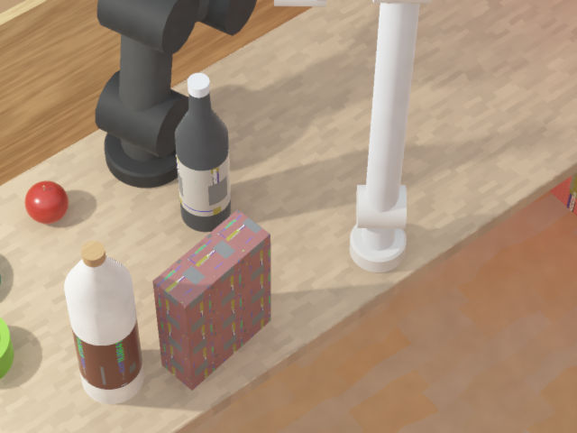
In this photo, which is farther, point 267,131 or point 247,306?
point 267,131

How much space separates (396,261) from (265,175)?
26.1 centimetres

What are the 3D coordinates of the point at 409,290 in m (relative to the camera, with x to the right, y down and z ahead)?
(0.238, 0.146, 3.173)

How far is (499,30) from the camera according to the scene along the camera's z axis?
2681mm

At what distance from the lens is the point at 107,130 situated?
2.431m

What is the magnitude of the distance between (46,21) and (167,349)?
655 millimetres

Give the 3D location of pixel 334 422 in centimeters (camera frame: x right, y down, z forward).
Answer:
(8.6, 38.2, 300.0)

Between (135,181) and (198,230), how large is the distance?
128 mm

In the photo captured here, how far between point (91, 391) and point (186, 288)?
242 mm

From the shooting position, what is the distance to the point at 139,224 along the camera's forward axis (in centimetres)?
244.2

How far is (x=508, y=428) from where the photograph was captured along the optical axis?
2994mm

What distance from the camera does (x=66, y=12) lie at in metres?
2.622

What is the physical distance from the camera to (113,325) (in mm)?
2101

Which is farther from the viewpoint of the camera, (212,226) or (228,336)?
(212,226)

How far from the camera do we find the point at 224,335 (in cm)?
224.4

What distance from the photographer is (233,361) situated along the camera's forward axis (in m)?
2.302

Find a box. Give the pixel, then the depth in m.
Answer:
(214, 299), 2.151 m

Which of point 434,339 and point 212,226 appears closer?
point 212,226
